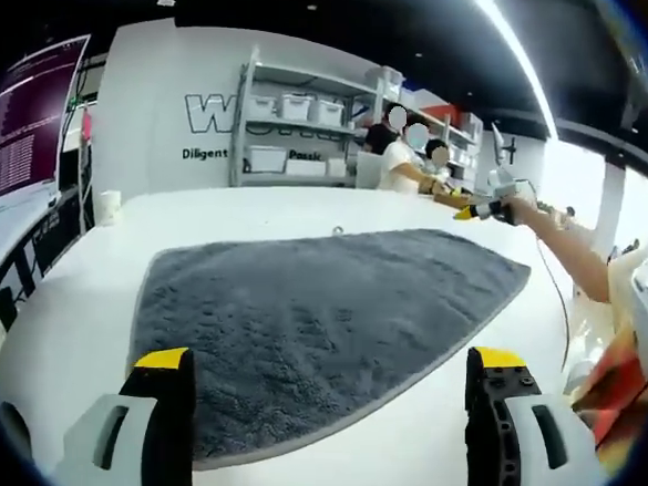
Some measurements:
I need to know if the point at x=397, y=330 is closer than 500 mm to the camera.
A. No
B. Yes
B. Yes
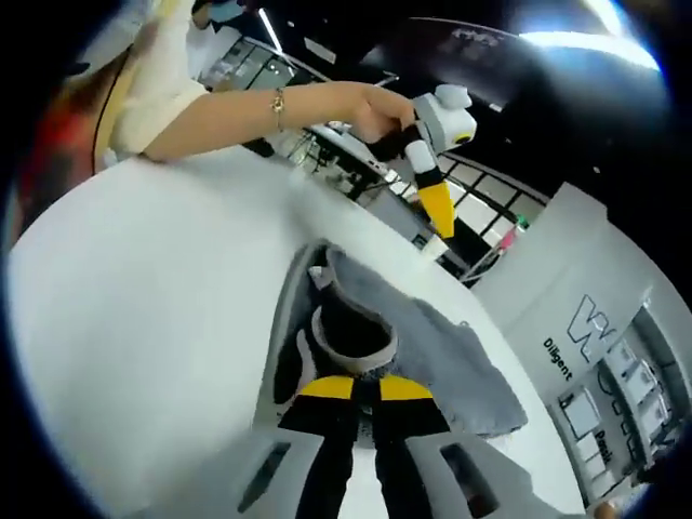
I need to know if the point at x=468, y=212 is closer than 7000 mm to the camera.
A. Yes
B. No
A. Yes
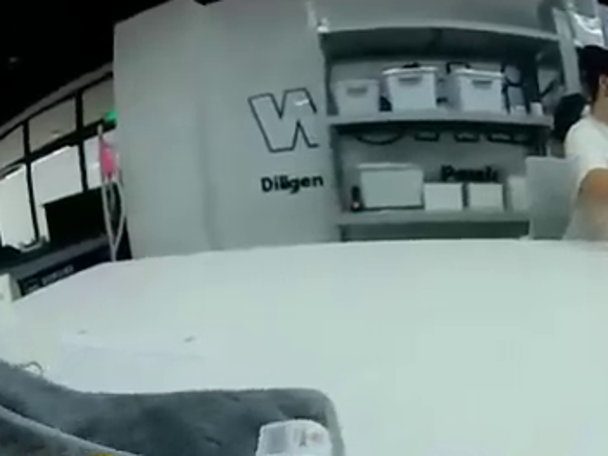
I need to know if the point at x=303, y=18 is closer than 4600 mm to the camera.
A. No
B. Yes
B. Yes
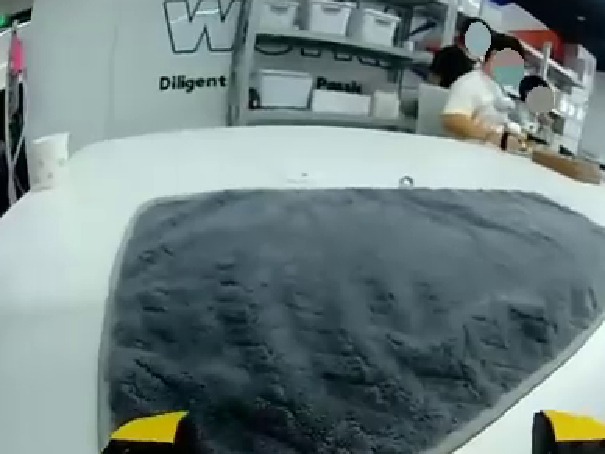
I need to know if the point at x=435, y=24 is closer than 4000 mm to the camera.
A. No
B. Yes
B. Yes
